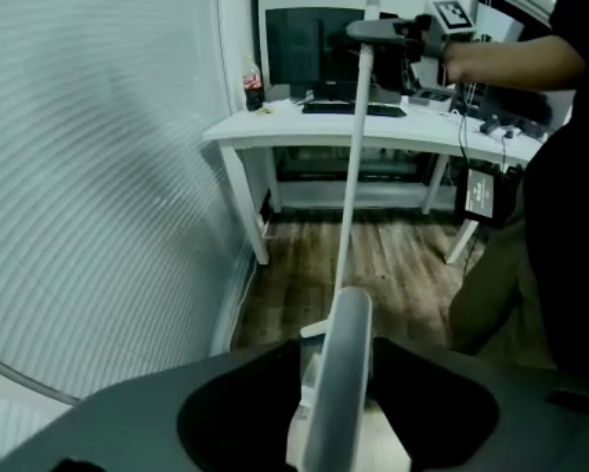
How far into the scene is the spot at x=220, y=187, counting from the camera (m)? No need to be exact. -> ~0.94 m.
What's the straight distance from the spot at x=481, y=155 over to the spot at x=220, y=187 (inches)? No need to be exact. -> ~43 in.
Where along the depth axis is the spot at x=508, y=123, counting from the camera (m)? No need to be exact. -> ~0.80 m.
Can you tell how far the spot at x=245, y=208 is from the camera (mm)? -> ~926 mm.
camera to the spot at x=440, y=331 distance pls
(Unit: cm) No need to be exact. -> ~77 cm.
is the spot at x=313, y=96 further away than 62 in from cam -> No.
